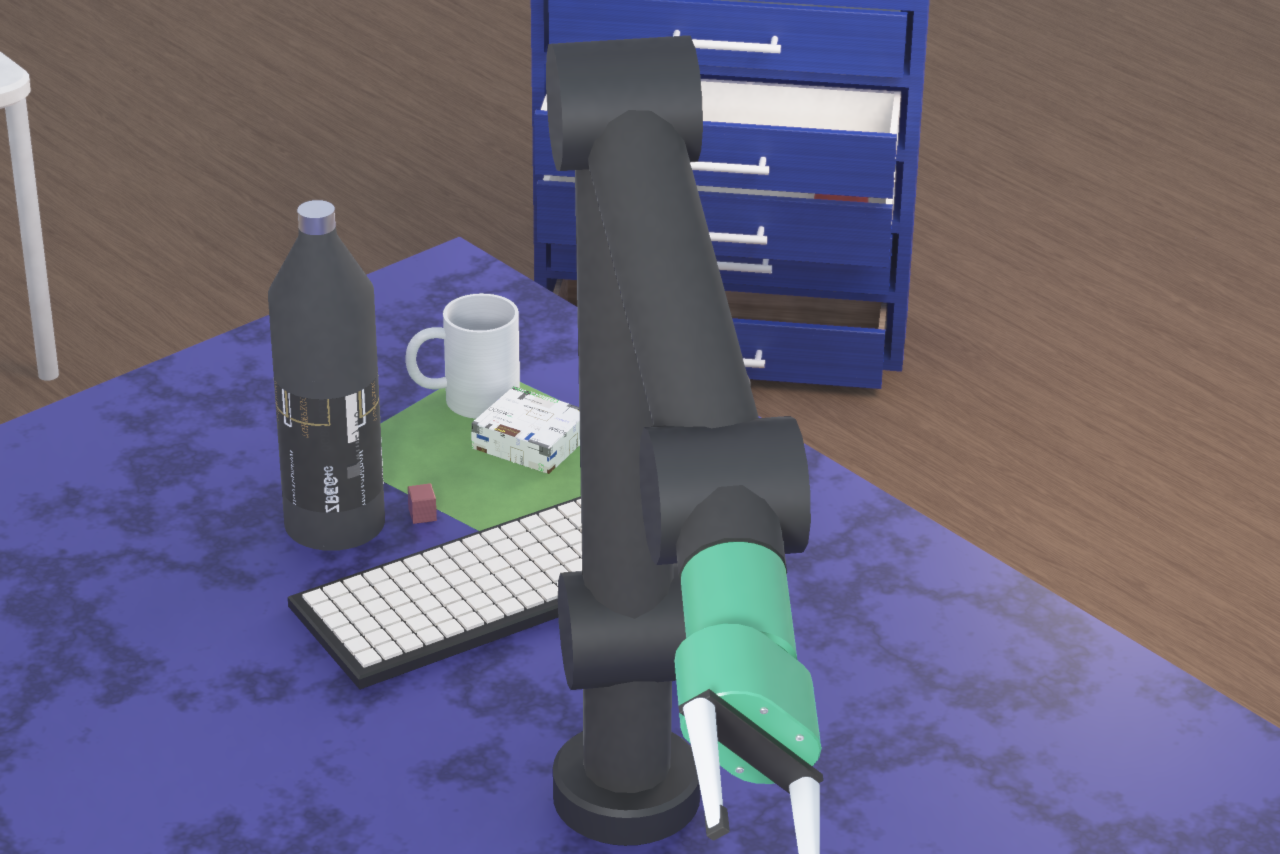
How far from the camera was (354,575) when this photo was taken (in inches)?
95.16

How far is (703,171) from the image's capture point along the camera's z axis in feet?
12.300

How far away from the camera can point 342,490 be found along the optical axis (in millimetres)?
2439

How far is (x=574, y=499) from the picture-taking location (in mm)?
2514

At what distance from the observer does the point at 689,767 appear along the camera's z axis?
7.151 ft

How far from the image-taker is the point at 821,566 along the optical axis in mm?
2458

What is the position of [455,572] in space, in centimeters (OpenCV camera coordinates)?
(-15.6, 12.3, 241.7)

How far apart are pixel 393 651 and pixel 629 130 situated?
2.036 feet

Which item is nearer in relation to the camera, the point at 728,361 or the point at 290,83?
the point at 728,361

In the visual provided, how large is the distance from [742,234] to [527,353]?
43.63 inches

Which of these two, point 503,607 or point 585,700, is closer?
point 585,700

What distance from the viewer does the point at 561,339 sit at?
276.5cm

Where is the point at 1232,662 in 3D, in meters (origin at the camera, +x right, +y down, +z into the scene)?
(0.722, 0.287, 3.493)

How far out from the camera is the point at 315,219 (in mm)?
2325

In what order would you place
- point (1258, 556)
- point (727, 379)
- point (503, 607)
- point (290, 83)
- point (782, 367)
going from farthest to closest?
point (290, 83) → point (782, 367) → point (1258, 556) → point (503, 607) → point (727, 379)

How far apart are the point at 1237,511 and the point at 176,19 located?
2168 mm

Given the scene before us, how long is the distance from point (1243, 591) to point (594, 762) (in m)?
1.665
